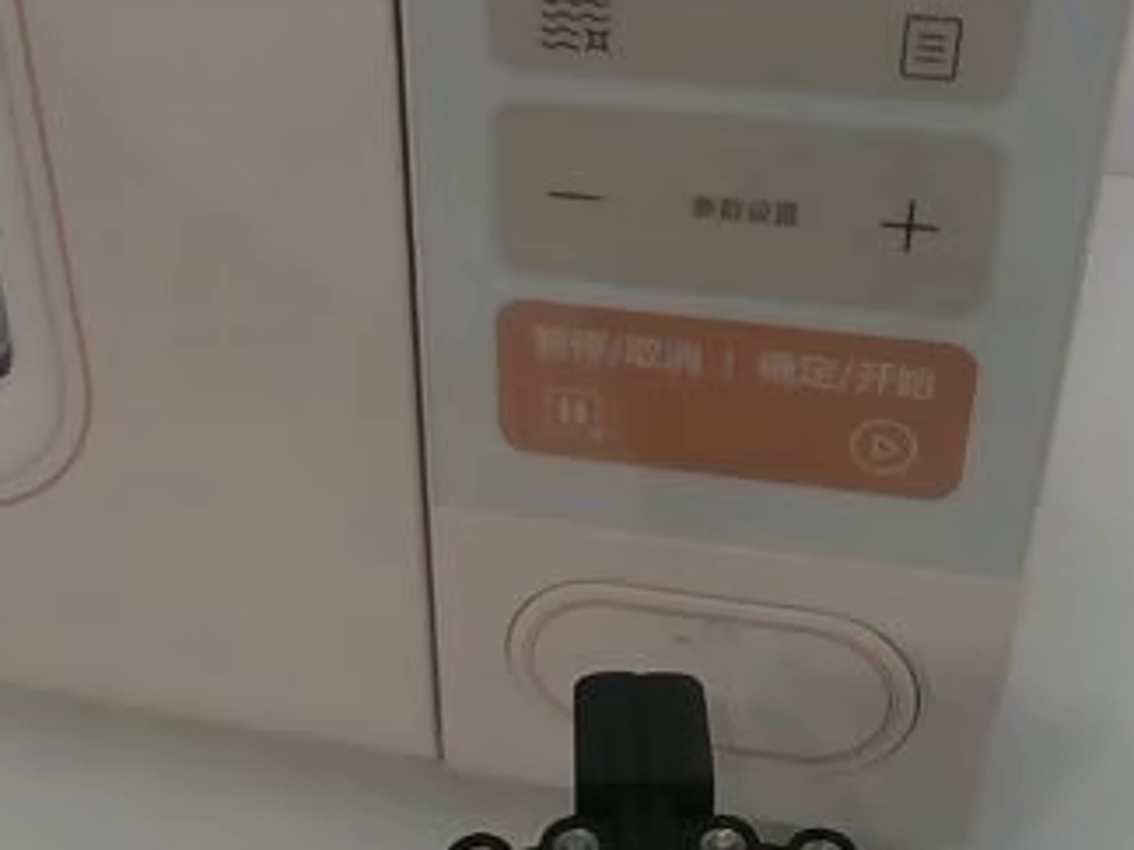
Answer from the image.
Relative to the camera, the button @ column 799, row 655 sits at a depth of 188 mm.
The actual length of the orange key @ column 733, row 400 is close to 59 mm.
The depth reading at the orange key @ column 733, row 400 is 171 mm.
